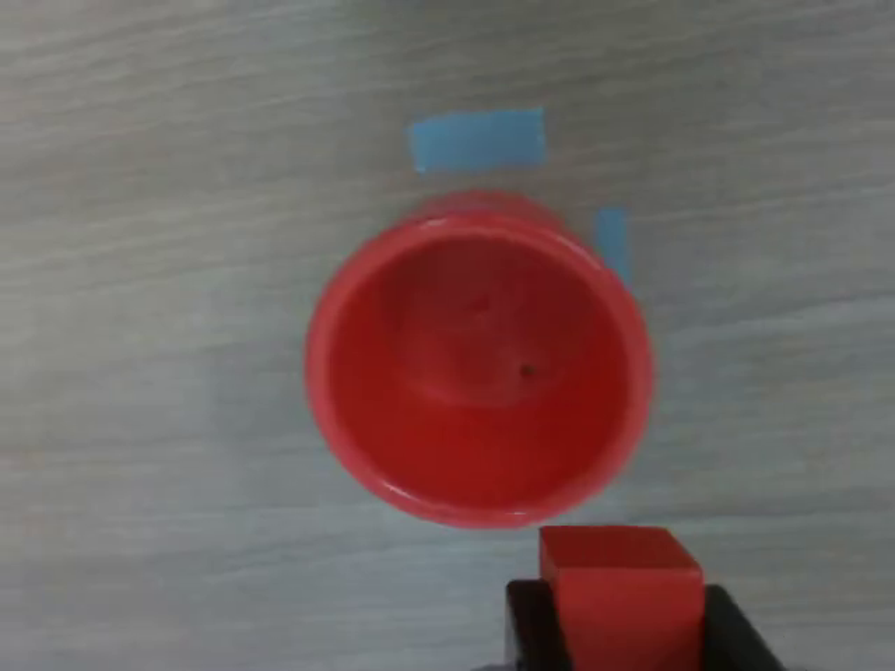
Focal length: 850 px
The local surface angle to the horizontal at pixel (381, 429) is 88°.
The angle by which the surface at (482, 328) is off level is 5°.
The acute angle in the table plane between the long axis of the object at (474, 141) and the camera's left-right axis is 5°.
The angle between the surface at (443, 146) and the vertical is 90°.
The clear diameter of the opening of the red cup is 8.5cm.
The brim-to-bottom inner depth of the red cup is 6.9cm.
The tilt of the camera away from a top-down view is 22°.
